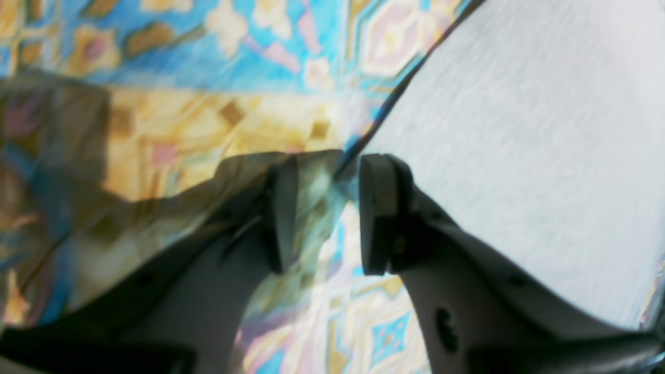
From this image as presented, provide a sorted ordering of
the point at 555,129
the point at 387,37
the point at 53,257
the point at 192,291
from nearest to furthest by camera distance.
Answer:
the point at 192,291, the point at 53,257, the point at 387,37, the point at 555,129

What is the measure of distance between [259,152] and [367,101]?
0.054 metres

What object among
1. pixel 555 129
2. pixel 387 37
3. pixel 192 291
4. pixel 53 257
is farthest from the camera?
pixel 555 129

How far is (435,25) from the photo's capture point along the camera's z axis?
137 millimetres

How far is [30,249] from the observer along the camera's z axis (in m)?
0.081

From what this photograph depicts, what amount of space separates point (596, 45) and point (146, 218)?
1.025ft

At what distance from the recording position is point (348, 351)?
0.152 meters

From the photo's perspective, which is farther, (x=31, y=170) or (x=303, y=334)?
(x=303, y=334)

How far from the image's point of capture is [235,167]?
10.5 centimetres

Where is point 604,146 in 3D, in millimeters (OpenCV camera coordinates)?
(241, -39, 252)

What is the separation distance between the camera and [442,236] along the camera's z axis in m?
0.074

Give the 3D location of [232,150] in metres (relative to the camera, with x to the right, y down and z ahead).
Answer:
(-0.039, -0.014, 0.104)

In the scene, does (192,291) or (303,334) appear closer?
(192,291)

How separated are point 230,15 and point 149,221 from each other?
0.075 metres

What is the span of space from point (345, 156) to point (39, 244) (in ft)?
0.351

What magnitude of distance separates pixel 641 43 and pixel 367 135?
31.1cm

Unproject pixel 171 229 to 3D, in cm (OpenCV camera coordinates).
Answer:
(-5.8, 1.4, 9.8)

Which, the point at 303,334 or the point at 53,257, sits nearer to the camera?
the point at 53,257

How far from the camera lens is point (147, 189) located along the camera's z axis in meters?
0.093

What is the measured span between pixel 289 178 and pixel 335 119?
35mm

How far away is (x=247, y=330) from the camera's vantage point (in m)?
0.120

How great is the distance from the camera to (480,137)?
0.552ft

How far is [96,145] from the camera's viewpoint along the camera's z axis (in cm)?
8.5
